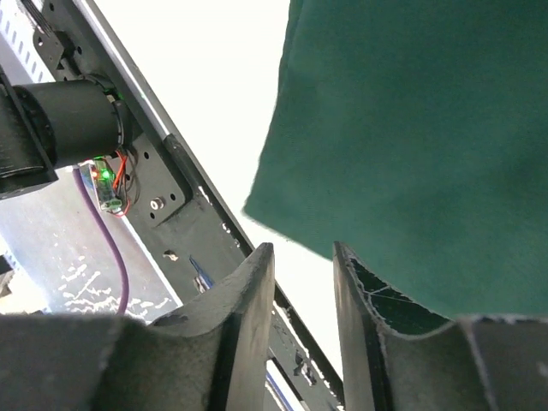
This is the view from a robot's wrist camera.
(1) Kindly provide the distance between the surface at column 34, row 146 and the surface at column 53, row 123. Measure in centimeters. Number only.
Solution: 2
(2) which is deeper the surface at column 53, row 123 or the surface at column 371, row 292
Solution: surface at column 53, row 123
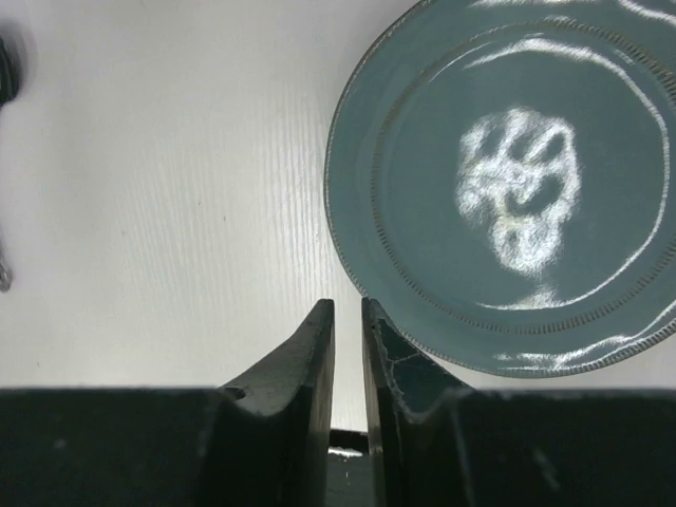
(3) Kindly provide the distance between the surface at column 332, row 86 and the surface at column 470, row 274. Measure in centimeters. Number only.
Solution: 14
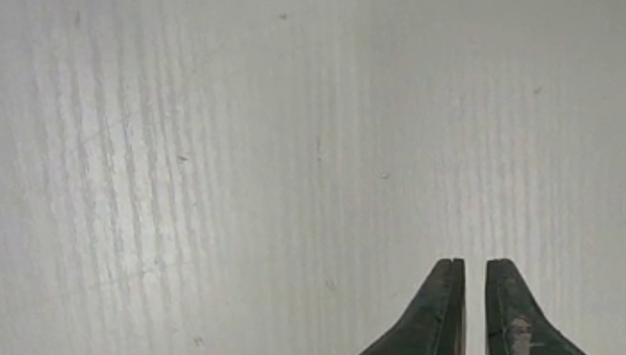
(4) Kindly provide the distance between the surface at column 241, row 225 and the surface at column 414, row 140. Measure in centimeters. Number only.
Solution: 6
